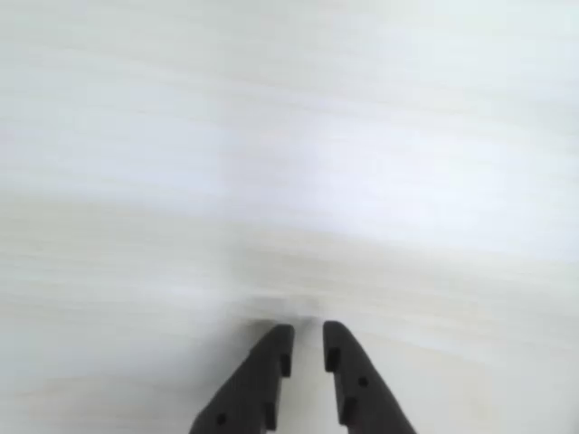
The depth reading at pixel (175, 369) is 12.8 centimeters.
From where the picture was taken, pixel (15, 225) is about 12.4 centimeters away.
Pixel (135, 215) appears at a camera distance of 12.5 centimeters.
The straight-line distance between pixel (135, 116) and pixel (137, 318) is 8.1 centimeters.
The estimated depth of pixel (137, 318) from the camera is 12.7 centimeters.
